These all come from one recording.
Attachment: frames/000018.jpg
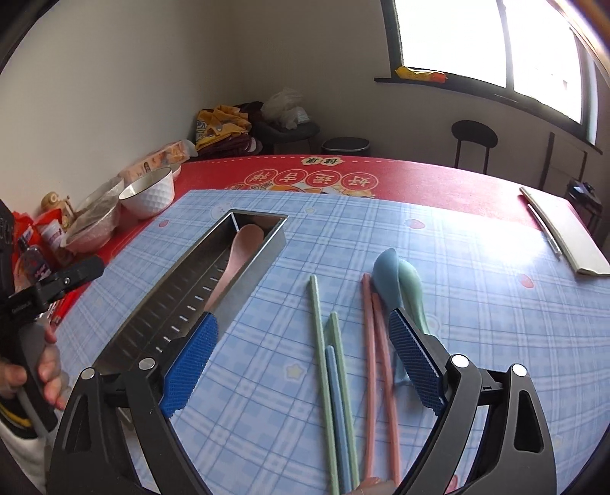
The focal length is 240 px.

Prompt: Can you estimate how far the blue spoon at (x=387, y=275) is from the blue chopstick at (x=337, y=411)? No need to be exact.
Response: About 0.13 metres

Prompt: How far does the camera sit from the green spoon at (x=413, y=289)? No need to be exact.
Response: About 0.20 metres

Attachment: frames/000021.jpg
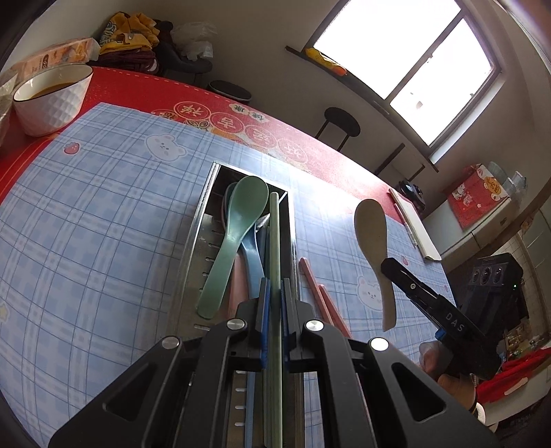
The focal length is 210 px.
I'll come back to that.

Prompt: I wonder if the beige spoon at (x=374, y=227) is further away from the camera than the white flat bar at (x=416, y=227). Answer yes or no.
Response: No

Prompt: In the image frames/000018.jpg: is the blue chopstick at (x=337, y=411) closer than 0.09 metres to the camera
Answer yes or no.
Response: No

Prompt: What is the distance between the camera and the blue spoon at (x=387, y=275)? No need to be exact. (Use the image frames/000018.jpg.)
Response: About 0.22 metres

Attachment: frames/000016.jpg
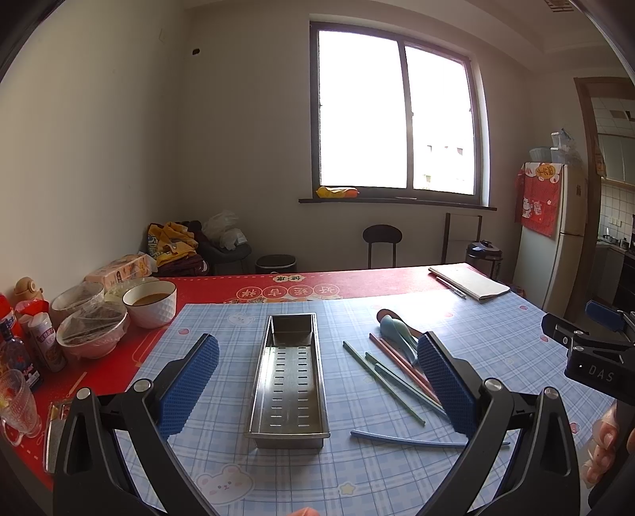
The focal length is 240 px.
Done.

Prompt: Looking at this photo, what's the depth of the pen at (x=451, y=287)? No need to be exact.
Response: About 0.66 metres

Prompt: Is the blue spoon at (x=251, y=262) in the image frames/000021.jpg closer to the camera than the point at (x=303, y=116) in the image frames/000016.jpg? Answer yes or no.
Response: Yes

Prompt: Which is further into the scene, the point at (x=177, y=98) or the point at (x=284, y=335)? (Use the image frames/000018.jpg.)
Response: The point at (x=177, y=98)

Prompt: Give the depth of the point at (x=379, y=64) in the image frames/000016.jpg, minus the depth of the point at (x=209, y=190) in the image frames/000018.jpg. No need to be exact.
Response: 0.81 metres

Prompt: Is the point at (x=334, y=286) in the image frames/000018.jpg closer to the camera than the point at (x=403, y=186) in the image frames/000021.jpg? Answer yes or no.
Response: Yes

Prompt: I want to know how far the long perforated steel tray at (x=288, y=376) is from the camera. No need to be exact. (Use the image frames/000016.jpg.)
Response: About 0.37 metres

